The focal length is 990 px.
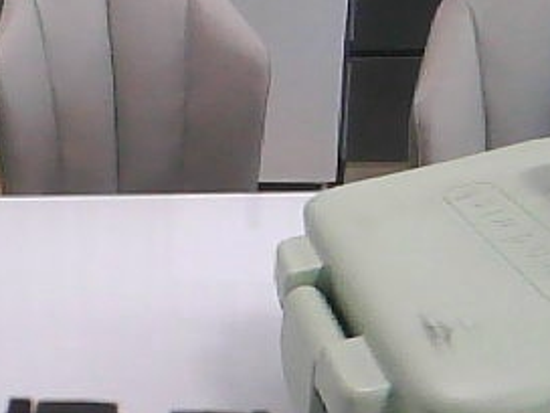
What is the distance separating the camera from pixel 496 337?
1.286 ft

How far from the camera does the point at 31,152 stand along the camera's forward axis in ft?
5.305

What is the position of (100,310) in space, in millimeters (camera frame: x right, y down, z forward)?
(-118, 71, 662)

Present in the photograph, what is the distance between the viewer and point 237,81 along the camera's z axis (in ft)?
5.604

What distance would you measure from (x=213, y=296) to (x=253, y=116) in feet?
3.430

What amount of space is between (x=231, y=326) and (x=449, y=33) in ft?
2.780

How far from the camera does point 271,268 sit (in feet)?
2.450

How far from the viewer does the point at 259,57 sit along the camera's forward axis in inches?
67.09

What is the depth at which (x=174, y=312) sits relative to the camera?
2.176 ft

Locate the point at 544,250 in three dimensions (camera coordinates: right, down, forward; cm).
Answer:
(11.6, 1.9, 45.1)

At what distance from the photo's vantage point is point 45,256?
757mm

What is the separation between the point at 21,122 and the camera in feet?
5.228

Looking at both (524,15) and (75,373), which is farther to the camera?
(524,15)

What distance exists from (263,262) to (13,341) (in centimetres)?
22.0

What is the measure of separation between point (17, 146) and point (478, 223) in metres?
1.223

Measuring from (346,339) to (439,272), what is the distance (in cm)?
5.5

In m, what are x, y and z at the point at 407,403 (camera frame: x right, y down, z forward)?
(0.049, 0.073, 0.375)

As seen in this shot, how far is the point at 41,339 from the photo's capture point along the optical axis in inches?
24.27

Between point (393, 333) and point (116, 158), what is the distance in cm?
139.7
